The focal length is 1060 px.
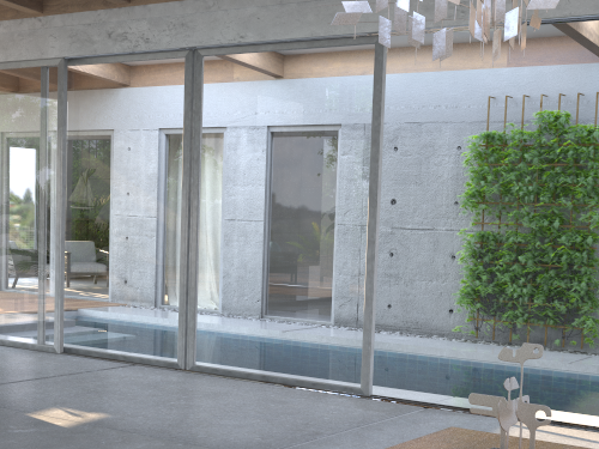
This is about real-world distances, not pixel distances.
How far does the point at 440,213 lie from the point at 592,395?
3868mm

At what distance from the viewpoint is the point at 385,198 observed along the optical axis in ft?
41.9

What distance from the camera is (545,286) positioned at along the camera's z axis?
11.4 metres

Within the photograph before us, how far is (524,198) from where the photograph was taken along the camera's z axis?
11713 mm

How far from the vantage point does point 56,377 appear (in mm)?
8462

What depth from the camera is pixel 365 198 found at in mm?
8162

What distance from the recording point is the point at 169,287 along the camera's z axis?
9242mm

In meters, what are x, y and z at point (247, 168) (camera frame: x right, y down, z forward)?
(-0.43, -0.46, 8.79)

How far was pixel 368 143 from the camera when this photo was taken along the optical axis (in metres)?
8.16

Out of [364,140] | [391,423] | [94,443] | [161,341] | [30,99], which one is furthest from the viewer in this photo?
[30,99]

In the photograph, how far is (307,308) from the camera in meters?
8.44

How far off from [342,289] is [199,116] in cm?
200

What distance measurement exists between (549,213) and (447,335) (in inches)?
73.8

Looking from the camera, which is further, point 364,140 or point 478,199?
point 478,199

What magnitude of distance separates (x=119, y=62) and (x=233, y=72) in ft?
4.21

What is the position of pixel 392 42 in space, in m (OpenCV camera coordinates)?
(1.08, -2.10, 12.60)

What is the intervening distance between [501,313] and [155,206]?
4.38 meters

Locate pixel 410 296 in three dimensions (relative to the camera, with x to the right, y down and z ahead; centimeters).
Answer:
(131, 85, 1257)

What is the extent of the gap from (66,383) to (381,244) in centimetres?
548

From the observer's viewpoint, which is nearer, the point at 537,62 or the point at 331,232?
the point at 331,232

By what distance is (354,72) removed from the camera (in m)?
8.24

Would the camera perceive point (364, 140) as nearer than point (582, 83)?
Yes

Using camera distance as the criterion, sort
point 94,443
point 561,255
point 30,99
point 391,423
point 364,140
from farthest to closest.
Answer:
1. point 561,255
2. point 30,99
3. point 364,140
4. point 391,423
5. point 94,443
